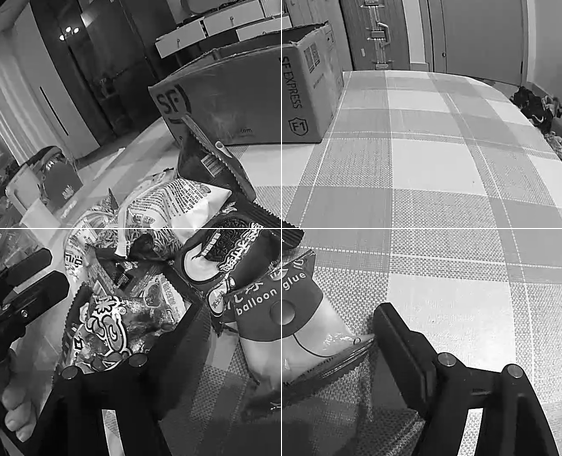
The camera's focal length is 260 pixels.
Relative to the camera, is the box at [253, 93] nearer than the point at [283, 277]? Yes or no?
no
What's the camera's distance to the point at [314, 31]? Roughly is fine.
Somewhere near 23 cm.
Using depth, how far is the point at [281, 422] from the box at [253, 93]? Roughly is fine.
That's roughly 28 cm.
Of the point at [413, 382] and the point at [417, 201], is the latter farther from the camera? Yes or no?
yes
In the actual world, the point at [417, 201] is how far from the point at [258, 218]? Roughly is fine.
Around 12 cm.
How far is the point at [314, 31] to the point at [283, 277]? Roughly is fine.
My estimate is 26 cm.
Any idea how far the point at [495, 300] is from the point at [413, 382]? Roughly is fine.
Around 11 cm, point to point.
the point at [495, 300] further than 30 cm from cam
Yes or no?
no
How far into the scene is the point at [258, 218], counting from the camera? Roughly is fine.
Roughly 18 cm from the viewpoint.
